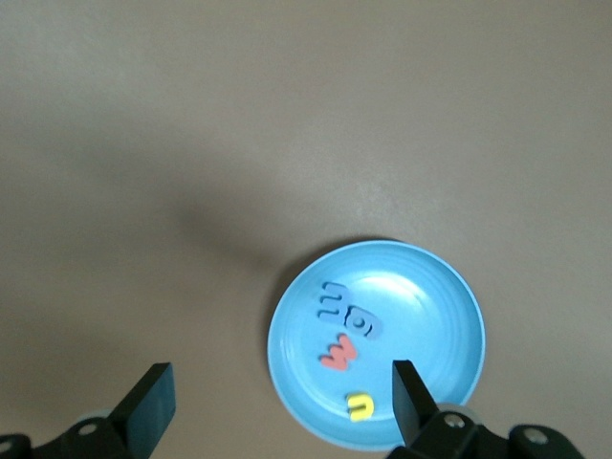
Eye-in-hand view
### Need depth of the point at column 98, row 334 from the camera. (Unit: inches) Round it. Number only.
14

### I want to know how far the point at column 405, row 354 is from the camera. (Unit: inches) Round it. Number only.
14

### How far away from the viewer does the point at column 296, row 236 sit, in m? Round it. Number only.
0.34

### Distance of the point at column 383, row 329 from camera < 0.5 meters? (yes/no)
Yes.

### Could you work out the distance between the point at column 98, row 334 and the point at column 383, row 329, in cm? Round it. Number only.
27

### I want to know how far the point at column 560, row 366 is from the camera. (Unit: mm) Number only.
362

